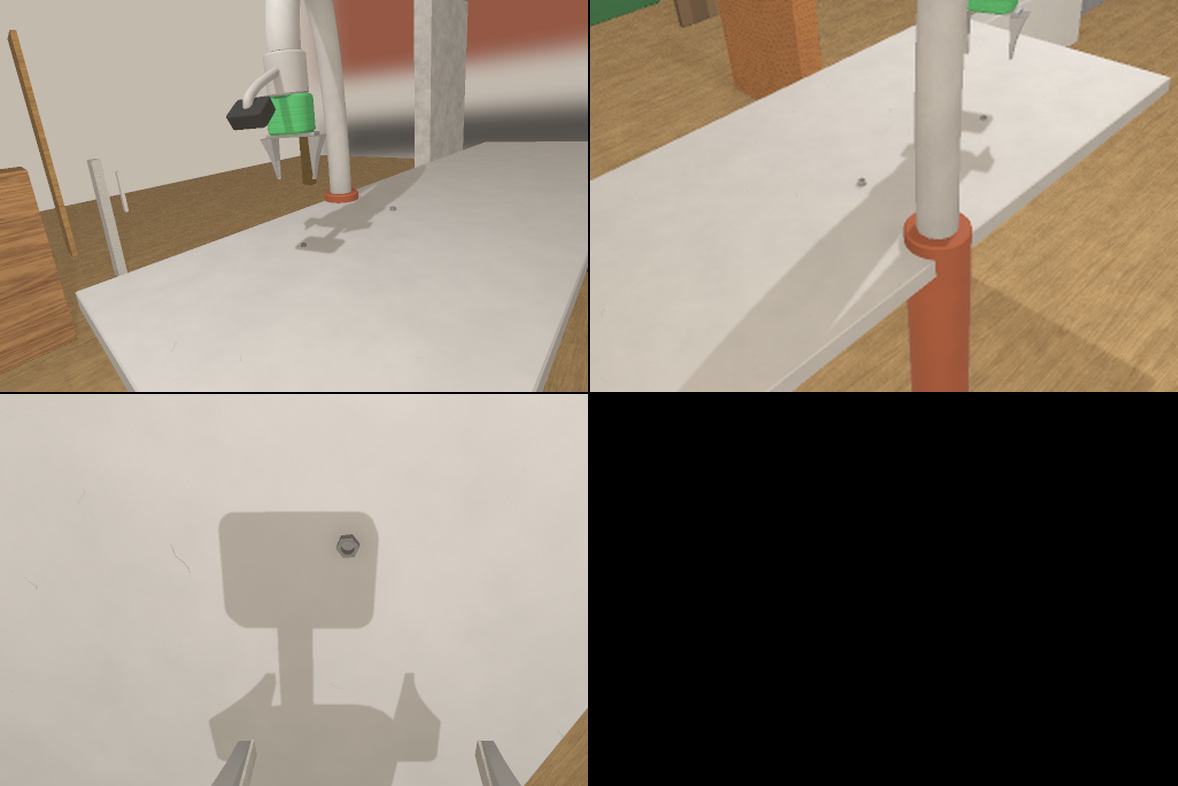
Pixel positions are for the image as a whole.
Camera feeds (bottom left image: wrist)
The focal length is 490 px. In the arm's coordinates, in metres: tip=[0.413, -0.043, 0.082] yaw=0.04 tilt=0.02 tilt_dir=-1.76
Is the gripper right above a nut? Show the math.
Nut: pixel (346, 552)
Where the gripper would land: (365, 569)
Offset right in the image ≈ -0.009 m
Offset up in the image ≈ 0.010 m
Image right, in the arm's axes = (cos(yaw), sin(yaw)) = (cos(0.04), sin(0.04)) = (0.999, 0.040)
Image up, in the arm's axes = (-sin(yaw), cos(yaw)) = (-0.040, 0.999)
Move = offset right × image right + offset up × image up = -0.009 × (0.999, 0.040) + 0.010 × (-0.040, 0.999) = (-0.009, 0.010) m
New position = tip + move = (0.413, -0.043) + (-0.009, 0.010) = (0.404, -0.033) m
Distance to move = √((-0.009)² + 0.010²) = 0.013 m
Lined up (within 0.02 m)? 0.013 < 0.02, so yes
